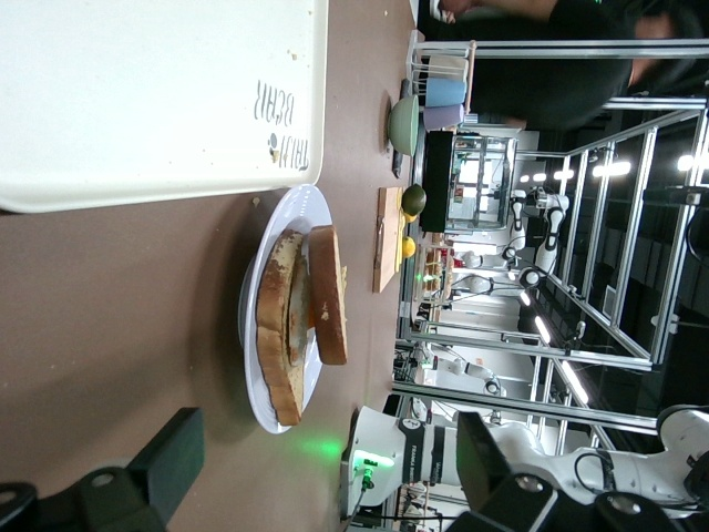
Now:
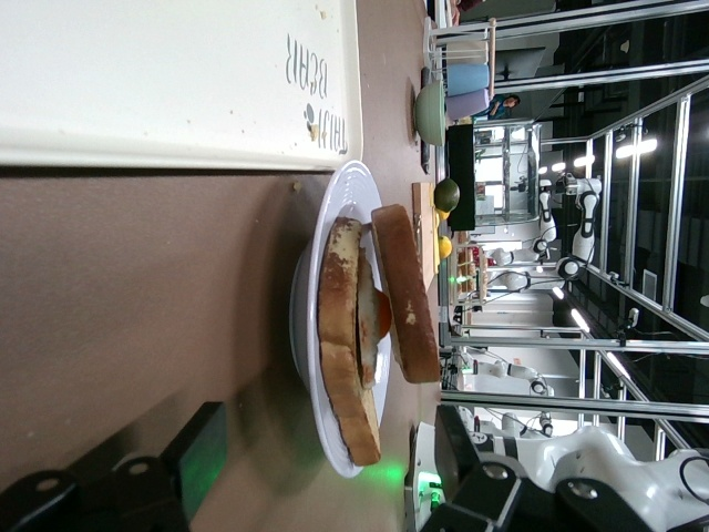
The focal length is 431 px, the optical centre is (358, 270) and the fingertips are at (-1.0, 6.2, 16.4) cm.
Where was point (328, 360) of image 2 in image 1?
[261, 341]
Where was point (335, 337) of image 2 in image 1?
[268, 324]
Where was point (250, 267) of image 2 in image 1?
[208, 266]
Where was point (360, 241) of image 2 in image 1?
[300, 250]
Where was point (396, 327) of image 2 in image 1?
[314, 321]
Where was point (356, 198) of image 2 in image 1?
[305, 213]
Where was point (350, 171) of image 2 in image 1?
[300, 192]
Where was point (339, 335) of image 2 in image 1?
[271, 322]
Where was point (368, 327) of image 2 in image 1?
[296, 318]
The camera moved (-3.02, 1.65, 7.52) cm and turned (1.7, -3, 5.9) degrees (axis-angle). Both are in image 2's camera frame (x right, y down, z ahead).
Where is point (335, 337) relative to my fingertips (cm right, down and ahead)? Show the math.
In image 1: (268, 324)
Lens distortion: small
With the camera's turn undone = (268, 324) rotated by (-1.7, 3, -5.9) degrees = (298, 344)
Parallax in x = 298 − 335 = -37 px
Pixels from centre = 298 − 358 = -60 px
Depth = (focal length × move right − pixels from centre × move ahead) ÷ parallax = (431 × (-3.02) − (-60) × 7.52) ÷ (-37) = (-1301.62 − (-451.2)) ÷ (-37) = -850.42 ÷ (-37) = 23.0 cm
Right of the camera = (x − centre x) × depth ÷ focal length = (335 − 358) × 23.0 ÷ 431 = -1.2 cm
Down from the camera = (y − centre y) × depth ÷ focal length = (337 − 270) × 23.0 ÷ 431 = 3.6 cm
From the fingertips = (right, down, depth) − fingertips = (-1.2, 3.6, 23.0) − (-1.0, 6.2, 16.4) = (-0.2, -2.6, 6.6) cm
Between the fingers? no
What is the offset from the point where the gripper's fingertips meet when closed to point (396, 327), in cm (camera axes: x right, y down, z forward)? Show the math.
In image 1: (314, 321)
Lens distortion: small
With the camera's turn undone = (314, 321) rotated by (-1.7, 3, -5.9) degrees = (343, 337)
Parallax in x = 343 − 396 = -53 px
Pixels from centre = 343 − 358 = -15 px
Depth = (focal length × move right − pixels from centre × move ahead) ÷ parallax = (431 × (-3.02) − (-15) × 7.52) ÷ (-53) = (-1301.62 − (-112.8)) ÷ (-53) = -1188.82 ÷ (-53) = 22.4 cm
Right of the camera = (x − centre x) × depth ÷ focal length = (396 − 358) × 22.4 ÷ 431 = 2.0 cm
Down from the camera = (y − centre y) × depth ÷ focal length = (327 − 270) × 22.4 ÷ 431 = 3.0 cm
From the fingertips = (right, down, depth) − fingertips = (2.0, 3.0, 22.4) − (-1.0, 6.2, 16.4) = (3.0, -3.2, 6.0) cm
Between the fingers? no
